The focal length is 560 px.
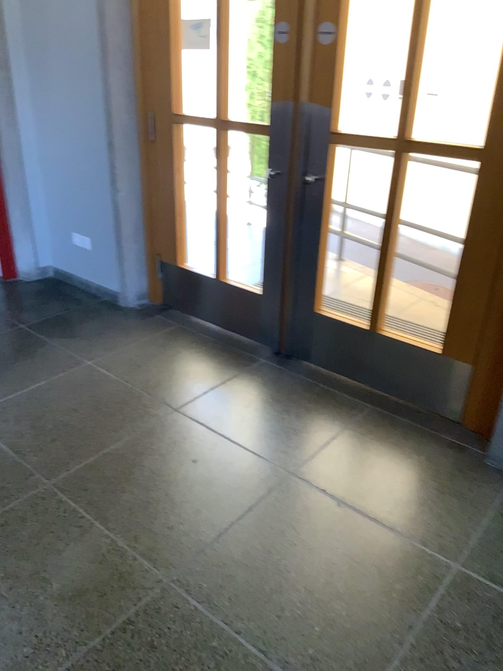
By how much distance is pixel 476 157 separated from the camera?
86.9 inches

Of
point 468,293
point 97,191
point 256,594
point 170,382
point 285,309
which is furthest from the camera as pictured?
point 97,191

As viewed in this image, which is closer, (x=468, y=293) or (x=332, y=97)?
(x=468, y=293)

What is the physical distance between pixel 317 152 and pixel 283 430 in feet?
4.31

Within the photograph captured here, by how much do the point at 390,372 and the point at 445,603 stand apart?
1.22m

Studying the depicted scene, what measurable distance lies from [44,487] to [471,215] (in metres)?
2.02

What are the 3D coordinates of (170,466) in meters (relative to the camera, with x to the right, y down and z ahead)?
(-0.33, 0.57, 2.30)

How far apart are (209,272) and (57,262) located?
55.0 inches

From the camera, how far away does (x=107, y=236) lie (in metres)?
3.61

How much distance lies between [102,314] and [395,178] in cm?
208

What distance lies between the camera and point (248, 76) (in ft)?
9.04

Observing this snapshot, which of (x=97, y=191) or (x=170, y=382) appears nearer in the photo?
(x=170, y=382)

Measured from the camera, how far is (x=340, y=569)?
6.08 feet

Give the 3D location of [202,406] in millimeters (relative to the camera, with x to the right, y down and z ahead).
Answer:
(-235, 377, 2699)

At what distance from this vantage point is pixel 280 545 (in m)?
1.94

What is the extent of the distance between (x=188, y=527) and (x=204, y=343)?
1.45m

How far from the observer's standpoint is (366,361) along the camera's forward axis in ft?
9.39

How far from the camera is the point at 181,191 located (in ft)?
10.9

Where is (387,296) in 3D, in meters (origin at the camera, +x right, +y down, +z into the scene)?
(0.95, -0.22, 3.89)

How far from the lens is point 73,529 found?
6.50 ft

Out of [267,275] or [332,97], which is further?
[267,275]

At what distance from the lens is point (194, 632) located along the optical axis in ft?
5.39

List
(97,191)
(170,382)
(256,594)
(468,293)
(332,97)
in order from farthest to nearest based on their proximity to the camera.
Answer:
(97,191) → (170,382) → (332,97) → (468,293) → (256,594)
